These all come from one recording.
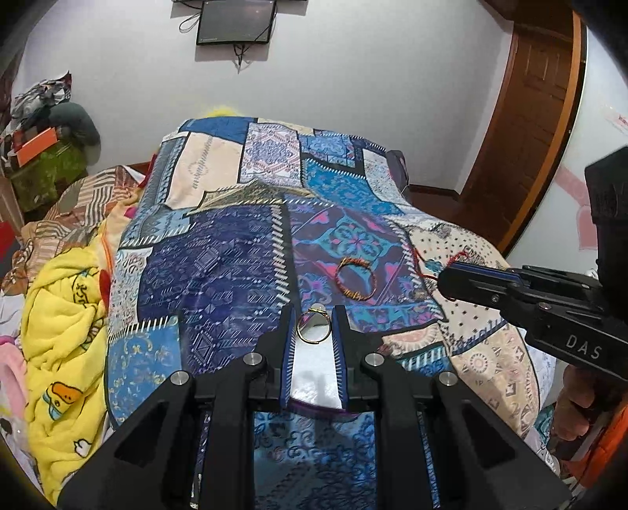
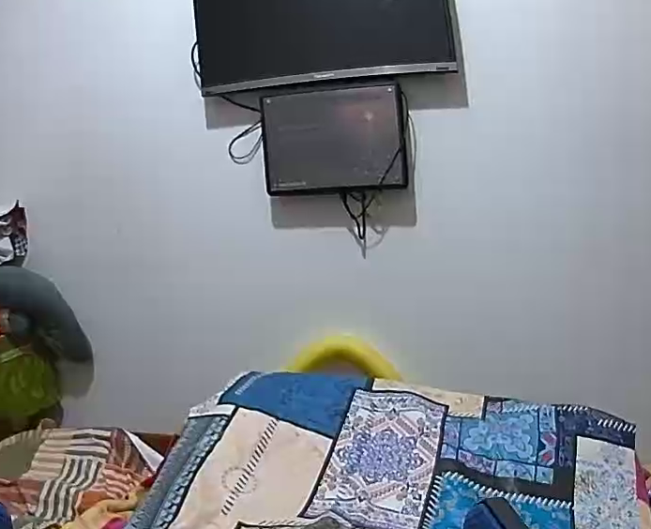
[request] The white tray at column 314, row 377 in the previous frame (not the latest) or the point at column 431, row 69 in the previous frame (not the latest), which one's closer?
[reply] The white tray at column 314, row 377 in the previous frame (not the latest).
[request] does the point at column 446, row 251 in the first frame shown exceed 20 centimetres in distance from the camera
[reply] Yep.
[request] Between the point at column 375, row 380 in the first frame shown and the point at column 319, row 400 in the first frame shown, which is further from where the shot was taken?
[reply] The point at column 319, row 400 in the first frame shown.
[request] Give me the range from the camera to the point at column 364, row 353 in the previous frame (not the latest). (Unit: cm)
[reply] 8.4 centimetres.
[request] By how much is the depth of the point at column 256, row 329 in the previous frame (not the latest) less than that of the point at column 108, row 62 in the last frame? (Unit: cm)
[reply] 151.8 centimetres.
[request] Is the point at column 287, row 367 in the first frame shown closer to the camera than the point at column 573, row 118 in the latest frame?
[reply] Yep.
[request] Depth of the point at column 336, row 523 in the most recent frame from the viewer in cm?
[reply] 67.9 centimetres.
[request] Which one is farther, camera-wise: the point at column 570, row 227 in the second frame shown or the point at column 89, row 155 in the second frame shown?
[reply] The point at column 89, row 155 in the second frame shown.
